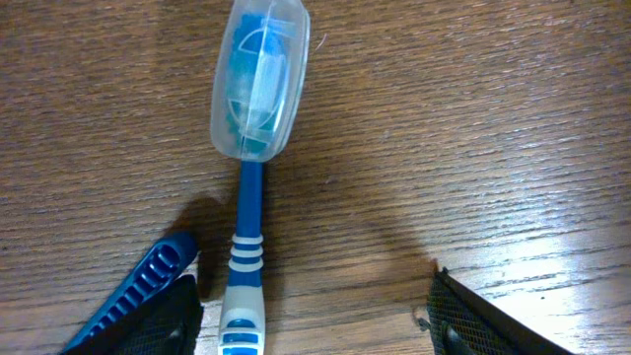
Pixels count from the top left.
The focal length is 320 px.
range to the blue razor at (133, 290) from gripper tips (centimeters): 5.5
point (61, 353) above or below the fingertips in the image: below
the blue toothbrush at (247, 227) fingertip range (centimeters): 2.8
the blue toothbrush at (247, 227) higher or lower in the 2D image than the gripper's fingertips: higher
